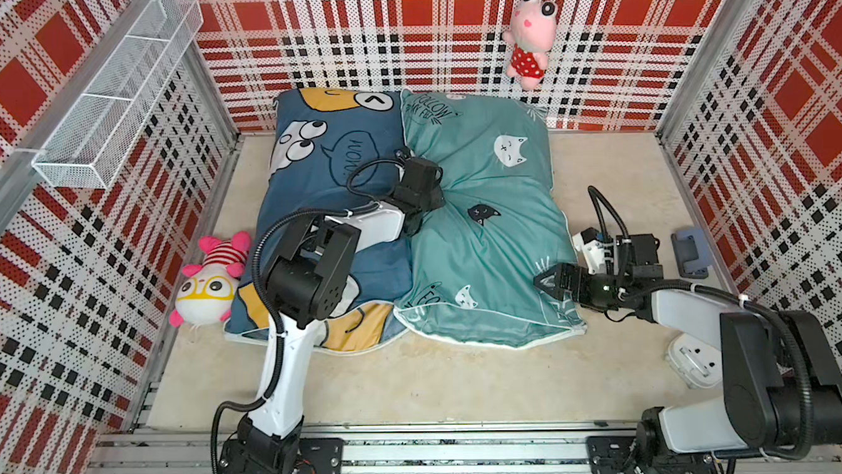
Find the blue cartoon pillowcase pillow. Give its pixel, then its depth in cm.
(331, 148), 99.7 cm
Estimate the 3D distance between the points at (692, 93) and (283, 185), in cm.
99.4
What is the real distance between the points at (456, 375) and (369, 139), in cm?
52.6
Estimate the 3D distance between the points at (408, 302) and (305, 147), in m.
0.40
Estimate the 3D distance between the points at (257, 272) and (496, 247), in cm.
49.1
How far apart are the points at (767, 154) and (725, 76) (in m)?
0.22
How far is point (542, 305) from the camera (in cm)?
87.3
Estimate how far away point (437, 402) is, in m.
0.82
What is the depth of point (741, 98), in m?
0.97
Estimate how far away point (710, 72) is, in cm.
108.0
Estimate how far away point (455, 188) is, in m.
1.04
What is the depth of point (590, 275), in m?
0.84
